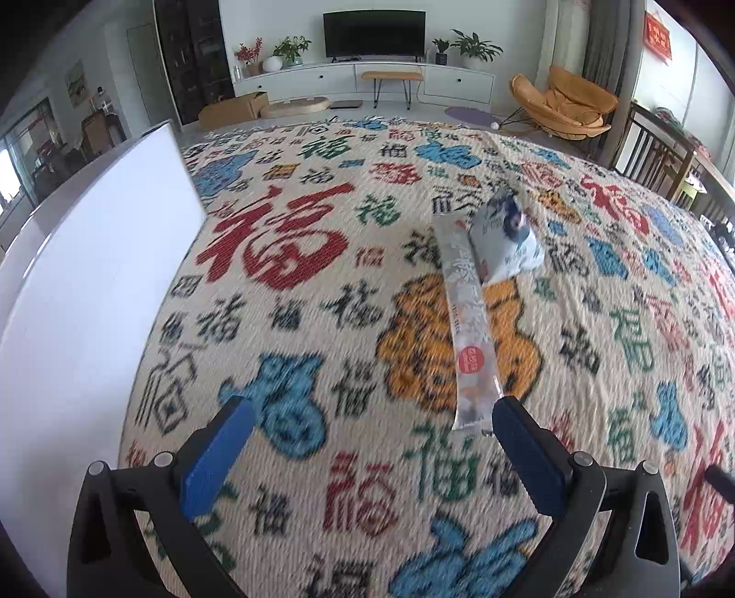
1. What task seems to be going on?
The gripper seems to be getting ready to pick up a packet from the cloth.
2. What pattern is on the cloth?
Colourful Chinese characters and animal-like figures
3. Compared with point (341, 294), is point (438, 408) closer to the camera?
yes
4. nearer the camera? the white pyramid-shaped pouch located at (505, 238) or point (568, 422)
Answer in a sentence.
Point (568, 422) is closer.
5. Let me know the depth of point (593, 267). Tell me briefly.
0.175 m or so.
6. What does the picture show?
A two-fingered gripper faces a long clear packet and a small white pouch on a colourful patterned cloth, with a living room behind.
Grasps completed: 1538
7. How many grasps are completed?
1538 grasps have been completed.
8. What is the depth value of the woven cloth located at (321, 322)? Answer in a sentence.
Its depth is about 0.152 m.
